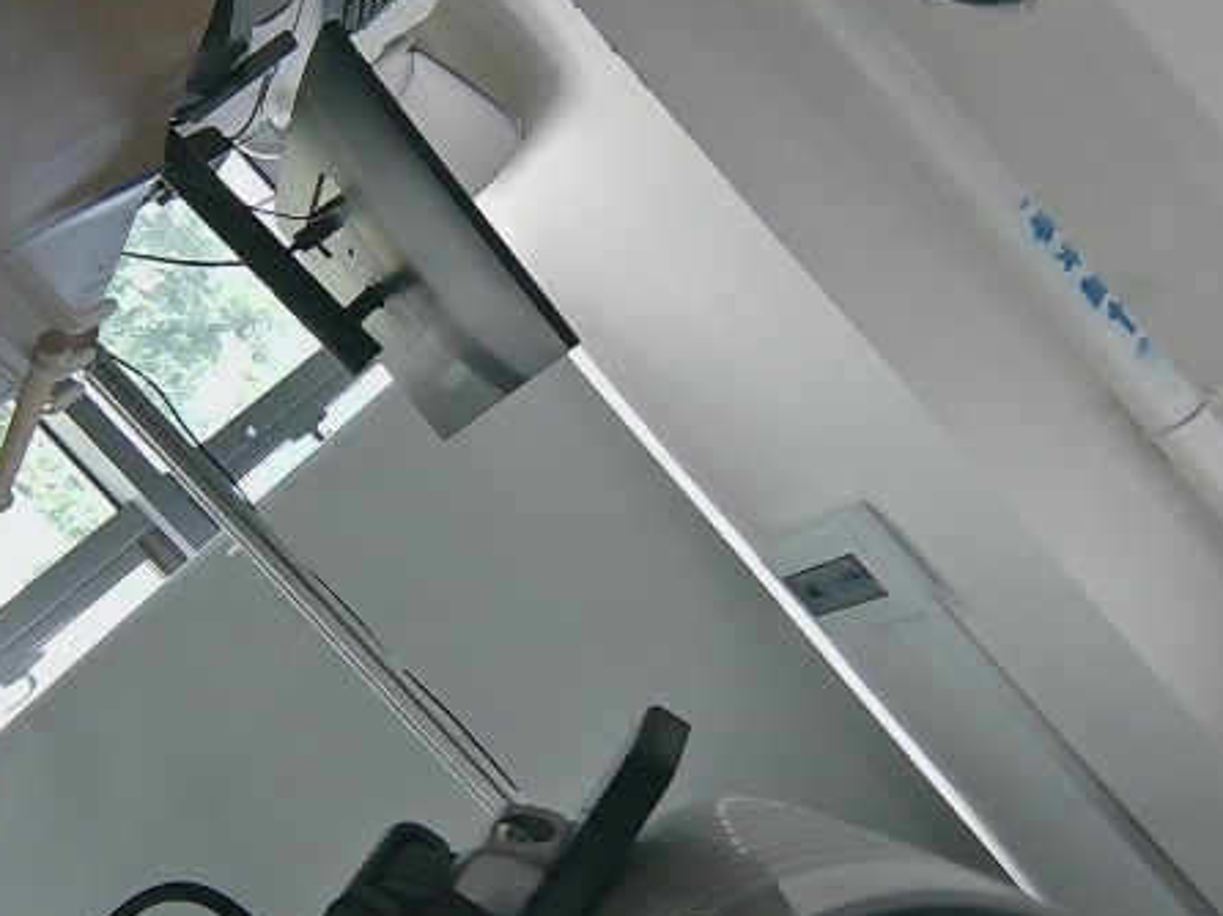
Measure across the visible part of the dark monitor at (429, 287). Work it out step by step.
True size ≈ 31.7 cm
Edges: (293, 108), (511, 394)
Size in the image = √((511 - 293)² + (394 - 108)²) = 360 px
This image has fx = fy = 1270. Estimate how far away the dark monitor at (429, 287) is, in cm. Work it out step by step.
Distance = focal length · true size / size in the image = 1270 · 31.7 / 360 = 111.8 cm
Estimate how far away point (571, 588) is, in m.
2.860
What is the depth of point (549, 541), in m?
2.864
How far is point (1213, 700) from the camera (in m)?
2.419
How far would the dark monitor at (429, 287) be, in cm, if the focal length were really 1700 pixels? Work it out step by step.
Distance = focal length · true size / size in the image = 1700 · 31.7 / 360 = 149.7 cm
